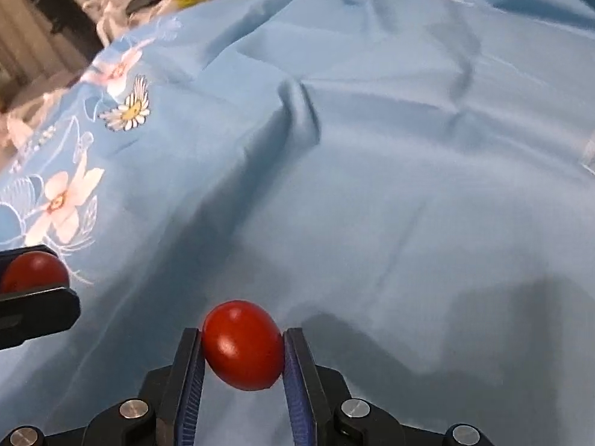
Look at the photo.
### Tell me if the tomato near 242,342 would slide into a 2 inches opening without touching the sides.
yes

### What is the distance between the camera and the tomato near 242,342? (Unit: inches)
About 4.2 inches.

